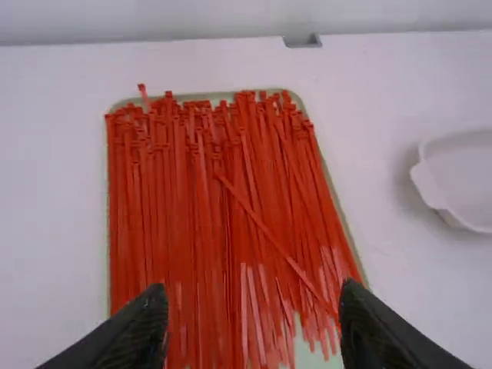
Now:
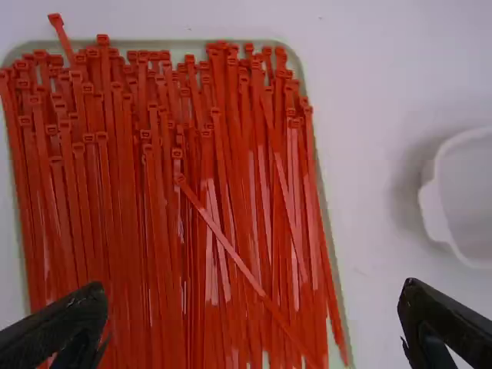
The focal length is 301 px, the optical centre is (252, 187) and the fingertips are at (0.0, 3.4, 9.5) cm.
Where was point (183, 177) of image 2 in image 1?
[220, 169]
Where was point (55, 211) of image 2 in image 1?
[133, 191]
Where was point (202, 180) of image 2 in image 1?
[234, 172]
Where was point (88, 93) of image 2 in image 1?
[158, 121]
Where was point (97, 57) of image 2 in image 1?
[164, 103]
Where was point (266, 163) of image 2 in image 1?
[282, 161]
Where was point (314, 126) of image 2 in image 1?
[317, 137]
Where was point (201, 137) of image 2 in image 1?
[233, 146]
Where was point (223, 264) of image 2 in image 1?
[253, 233]
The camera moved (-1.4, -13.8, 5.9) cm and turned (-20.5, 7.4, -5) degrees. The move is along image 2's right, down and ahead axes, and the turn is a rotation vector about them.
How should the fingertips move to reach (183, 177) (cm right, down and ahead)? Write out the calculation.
Match in image 1: (220, 169)
Lens distortion: small
Without the rotation = (220, 169) rotated by (20.5, -7.4, 5) degrees = (182, 47)
Shift in y = 47 - 177 = -130 px
Pixels from centre = 47 - 187 = -140 px
Depth = (focal length · move down - pixels from centre · move ahead) / shift = (301 · (-13.8) - (-140) · 5.9) / (-130) = (-4153.8 - (-826)) / (-130) = -3327.8 / (-130) = 25.6 cm
Right of the camera = (x - centre x) · depth / focal length = (183 - 252) · 25.6 / 301 = -5.9 cm
Down from the camera = (y - centre y) · depth / focal length = (177 - 187) · 25.6 / 301 = -0.9 cm
Offset = (right, down, depth) - fingertips = (-5.9, -0.9, 25.6) - (0.0, 3.4, 9.5) = (-5.9, -4.3, 16.1) cm
Is that point where the fingertips would close? no
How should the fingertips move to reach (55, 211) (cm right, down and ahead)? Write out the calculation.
Match in image 1: (133, 191)
Lens distortion: small
Without the rotation = (133, 191) rotated by (20.5, -7.4, 5) degrees = (80, 61)
Shift in y = 61 - 211 = -150 px
Pixels from centre = 61 - 187 = -126 px
Depth = (focal length · move down - pixels from centre · move ahead) / shift = (301 · (-13.8) - (-126) · 5.9) / (-150) = (-4153.8 - (-743.4)) / (-150) = -3410.4 / (-150) = 22.7 cm
Right of the camera = (x - centre x) · depth / focal length = (55 - 252) · 22.7 / 301 = -14.9 cm
Down from the camera = (y - centre y) · depth / focal length = (211 - 187) · 22.7 / 301 = 1.8 cm
Offset = (right, down, depth) - fingertips = (-14.9, 1.8, 22.7) - (0.0, 3.4, 9.5) = (-14.9, -1.6, 13.2) cm
Is that point where the fingertips would close? no
